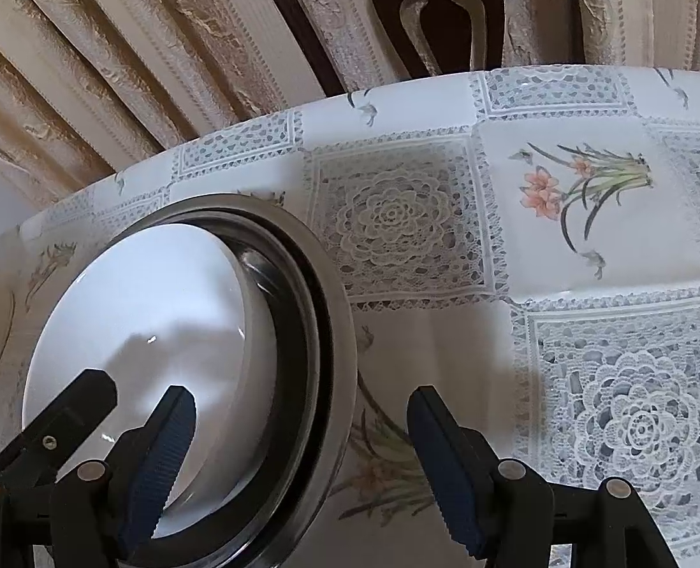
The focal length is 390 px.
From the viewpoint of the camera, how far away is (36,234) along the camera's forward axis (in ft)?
1.03

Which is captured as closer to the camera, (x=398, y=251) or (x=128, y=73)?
(x=398, y=251)

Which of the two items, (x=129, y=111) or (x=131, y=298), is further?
(x=129, y=111)

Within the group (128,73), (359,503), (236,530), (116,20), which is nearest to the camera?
(236,530)

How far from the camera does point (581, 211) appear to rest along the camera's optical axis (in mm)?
152

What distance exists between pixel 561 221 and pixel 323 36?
17.46 inches

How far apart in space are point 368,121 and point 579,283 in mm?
142

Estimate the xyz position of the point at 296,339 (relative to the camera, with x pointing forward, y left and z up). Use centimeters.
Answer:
(11.3, 1.6, -1.6)

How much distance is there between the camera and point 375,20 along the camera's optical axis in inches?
17.10

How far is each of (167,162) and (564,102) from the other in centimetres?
26.7

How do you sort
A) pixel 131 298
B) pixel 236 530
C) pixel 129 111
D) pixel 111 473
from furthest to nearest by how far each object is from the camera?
pixel 129 111, pixel 131 298, pixel 236 530, pixel 111 473

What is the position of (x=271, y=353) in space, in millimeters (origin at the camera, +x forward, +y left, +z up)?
(111, 23, -20)

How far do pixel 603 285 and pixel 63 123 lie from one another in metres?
0.78

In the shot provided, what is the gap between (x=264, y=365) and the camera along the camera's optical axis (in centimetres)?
10.8

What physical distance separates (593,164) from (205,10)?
506mm

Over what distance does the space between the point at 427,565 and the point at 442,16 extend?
20.28 inches

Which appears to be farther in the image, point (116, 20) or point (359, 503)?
point (116, 20)

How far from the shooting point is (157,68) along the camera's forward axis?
0.42 meters

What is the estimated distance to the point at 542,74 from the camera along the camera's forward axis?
7.27 inches

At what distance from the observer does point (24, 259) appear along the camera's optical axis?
0.30 m

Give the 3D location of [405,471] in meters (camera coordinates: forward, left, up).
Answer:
(0.125, -0.021, -0.065)

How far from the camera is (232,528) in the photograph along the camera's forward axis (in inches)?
3.47

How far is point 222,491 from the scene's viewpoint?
94mm
